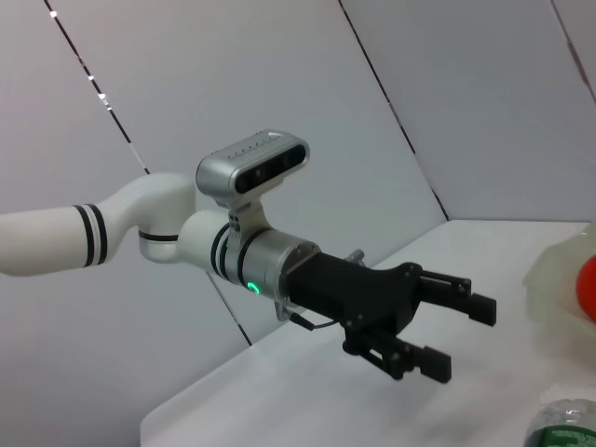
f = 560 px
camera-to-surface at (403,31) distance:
81.8 centimetres
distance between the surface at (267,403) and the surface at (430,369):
33.5 centimetres
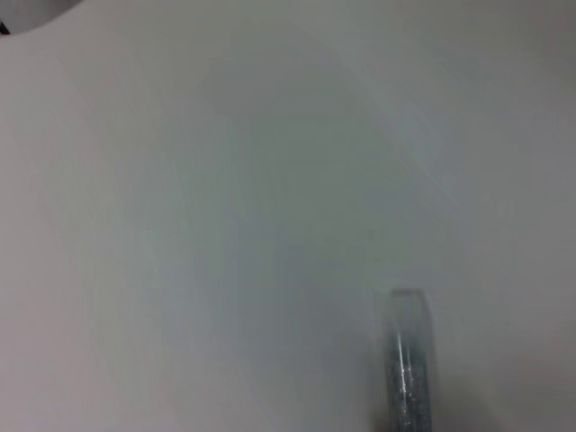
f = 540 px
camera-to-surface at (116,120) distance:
20.1 centimetres
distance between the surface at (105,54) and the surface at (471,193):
14.6 centimetres
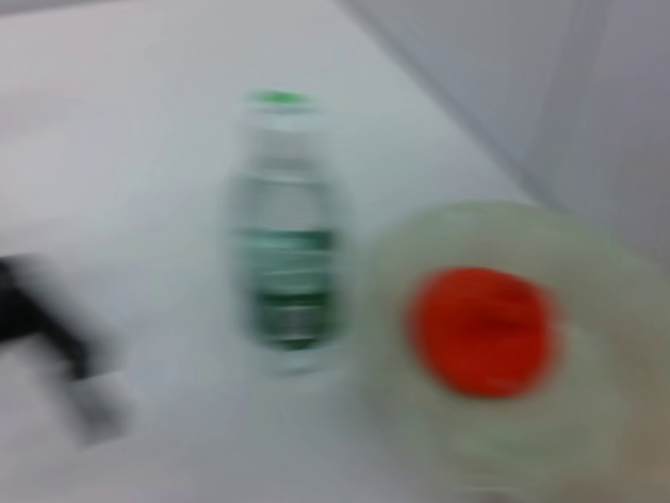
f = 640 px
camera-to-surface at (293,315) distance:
36.0 centimetres
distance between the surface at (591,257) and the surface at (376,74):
29.4 centimetres
